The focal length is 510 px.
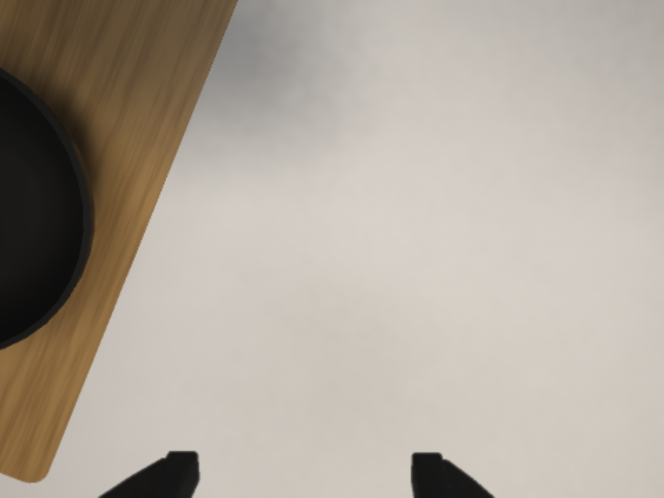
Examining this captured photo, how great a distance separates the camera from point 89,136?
10.09 inches

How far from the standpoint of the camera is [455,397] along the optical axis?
0.280 metres

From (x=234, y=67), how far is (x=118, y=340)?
0.510 ft

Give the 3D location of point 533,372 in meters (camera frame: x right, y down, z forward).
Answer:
(0.111, 0.068, 0.276)

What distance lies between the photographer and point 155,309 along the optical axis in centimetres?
27.3

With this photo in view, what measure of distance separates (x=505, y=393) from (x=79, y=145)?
0.848ft

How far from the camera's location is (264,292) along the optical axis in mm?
270

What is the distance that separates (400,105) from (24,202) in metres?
0.193

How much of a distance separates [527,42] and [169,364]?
24.8 centimetres

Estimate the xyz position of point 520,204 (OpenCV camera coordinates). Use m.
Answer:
(0.098, -0.023, 0.259)

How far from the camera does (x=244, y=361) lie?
27.8cm

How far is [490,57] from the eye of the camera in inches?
9.66

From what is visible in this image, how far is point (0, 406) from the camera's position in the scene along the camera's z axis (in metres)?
0.285

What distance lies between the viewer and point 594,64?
0.803ft

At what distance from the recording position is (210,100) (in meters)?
0.252

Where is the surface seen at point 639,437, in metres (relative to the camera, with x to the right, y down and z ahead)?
(0.175, 0.108, 0.282)

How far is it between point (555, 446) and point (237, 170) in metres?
0.233
